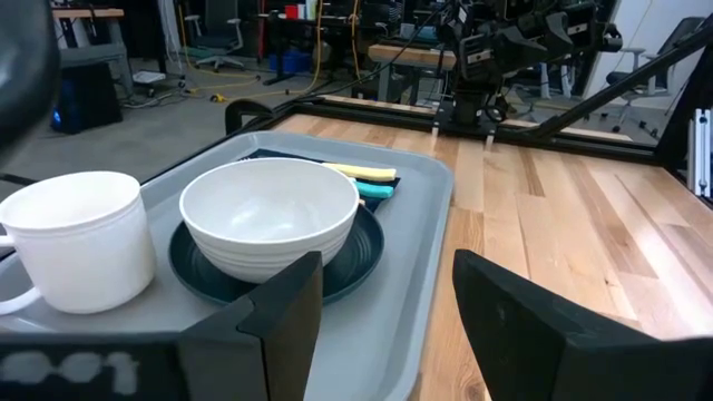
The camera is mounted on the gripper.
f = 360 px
Question: How far is the tray near x=372, y=330 from the end of the gripper fingers (cm)?
Answer: 19.9 centimetres

Question: Work out how far the gripper fingertips are from the white cup near x=72, y=217. Measure in cm.
Answer: 25.8 centimetres

